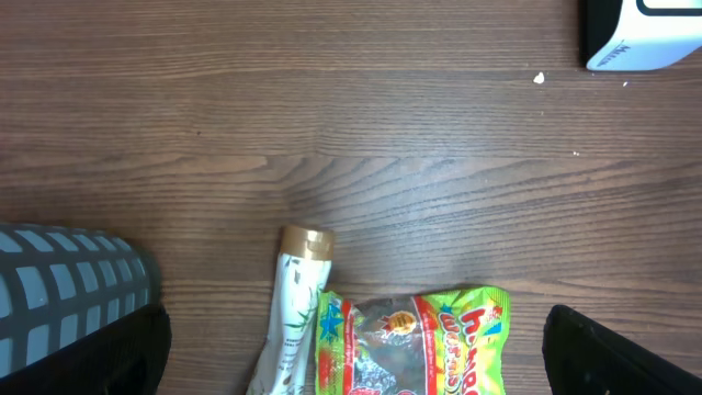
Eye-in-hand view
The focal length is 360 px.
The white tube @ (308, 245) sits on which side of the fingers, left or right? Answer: left
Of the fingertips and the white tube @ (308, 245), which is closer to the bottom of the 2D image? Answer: the fingertips
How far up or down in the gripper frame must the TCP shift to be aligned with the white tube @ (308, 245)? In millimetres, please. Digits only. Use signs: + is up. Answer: -96
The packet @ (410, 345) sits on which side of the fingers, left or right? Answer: right
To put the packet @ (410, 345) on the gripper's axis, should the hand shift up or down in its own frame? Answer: down
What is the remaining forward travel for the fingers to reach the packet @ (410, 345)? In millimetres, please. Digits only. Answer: 148
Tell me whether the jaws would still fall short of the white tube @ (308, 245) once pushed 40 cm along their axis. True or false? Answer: false
